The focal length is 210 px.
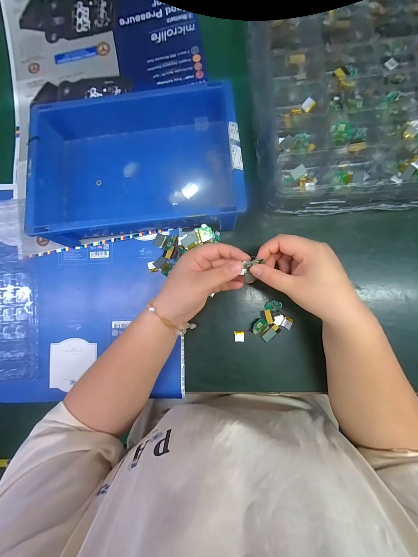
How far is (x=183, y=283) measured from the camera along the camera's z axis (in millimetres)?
245

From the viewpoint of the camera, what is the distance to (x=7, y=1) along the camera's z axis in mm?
424

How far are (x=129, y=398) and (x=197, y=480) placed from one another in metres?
0.12

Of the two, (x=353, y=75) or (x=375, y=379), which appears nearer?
(x=375, y=379)

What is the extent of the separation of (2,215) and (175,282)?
34.9cm

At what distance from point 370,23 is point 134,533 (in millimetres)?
685

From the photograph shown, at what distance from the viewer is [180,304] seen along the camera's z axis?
249 millimetres

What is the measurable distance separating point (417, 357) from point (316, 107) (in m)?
0.40

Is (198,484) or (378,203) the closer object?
(198,484)

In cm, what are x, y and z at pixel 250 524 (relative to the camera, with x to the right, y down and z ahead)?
(3.4, 20.4, 17.2)

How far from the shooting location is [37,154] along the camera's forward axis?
0.31m

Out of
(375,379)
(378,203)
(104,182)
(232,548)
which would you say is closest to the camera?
(232,548)

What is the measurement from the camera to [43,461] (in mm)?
215

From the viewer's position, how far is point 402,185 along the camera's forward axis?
28.8 centimetres

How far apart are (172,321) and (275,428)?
0.17 m

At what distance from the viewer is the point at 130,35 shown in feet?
1.33

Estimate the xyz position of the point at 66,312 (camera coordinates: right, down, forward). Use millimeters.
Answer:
(-233, 55, 342)

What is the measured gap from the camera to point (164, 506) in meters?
0.17

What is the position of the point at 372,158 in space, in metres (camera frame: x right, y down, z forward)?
(0.229, -0.168, 0.292)

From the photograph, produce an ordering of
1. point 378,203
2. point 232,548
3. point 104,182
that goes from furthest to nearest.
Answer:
point 104,182 → point 378,203 → point 232,548

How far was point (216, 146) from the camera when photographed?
1.153ft

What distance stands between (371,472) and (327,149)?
0.39 meters

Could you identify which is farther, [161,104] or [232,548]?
[161,104]
